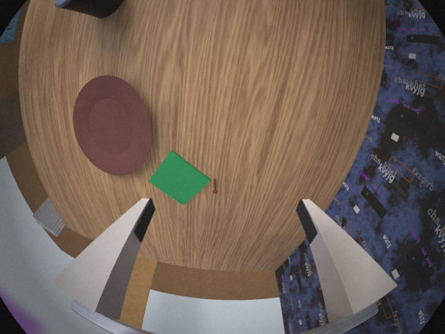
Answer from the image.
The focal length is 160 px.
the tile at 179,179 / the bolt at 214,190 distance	2.9 inches.
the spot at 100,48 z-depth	6.6 inches.
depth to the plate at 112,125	9.6 inches.
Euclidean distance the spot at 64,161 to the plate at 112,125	9.6 inches.
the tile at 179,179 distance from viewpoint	11.8 inches.
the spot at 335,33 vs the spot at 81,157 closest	The spot at 335,33.
